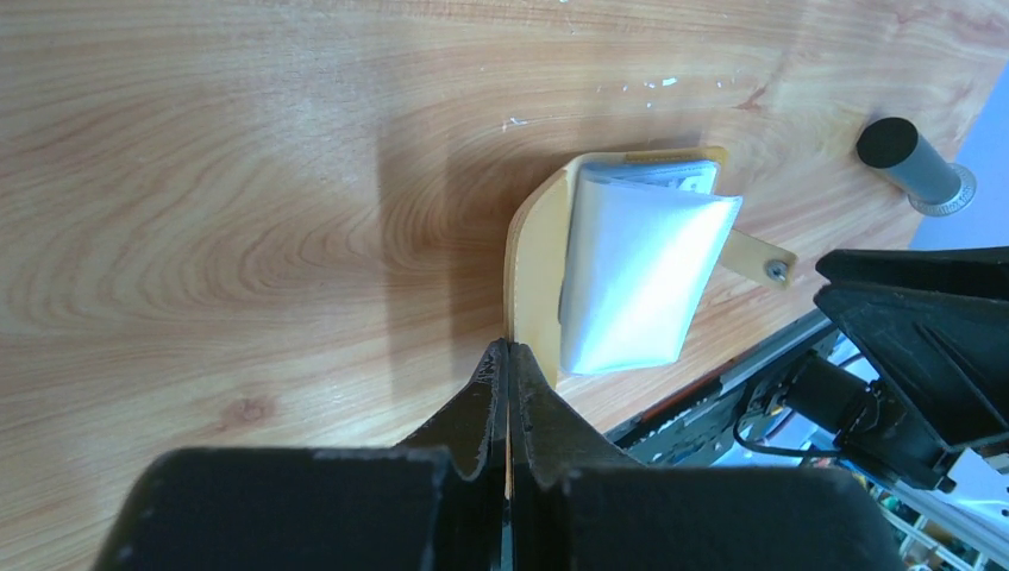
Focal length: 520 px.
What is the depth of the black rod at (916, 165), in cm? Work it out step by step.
Real size ≈ 3.8 cm
Edge pixels: (899, 187), (932, 146)
Size in pixels = sqrt((932 - 899)^2 + (187 - 146)^2) = 53 px
Depth = focal length * real size / size in pixels = 520 * 3.8 / 53 = 37.3 cm
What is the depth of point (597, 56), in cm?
18.0
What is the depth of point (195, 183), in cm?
12.0
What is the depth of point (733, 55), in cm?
22.9
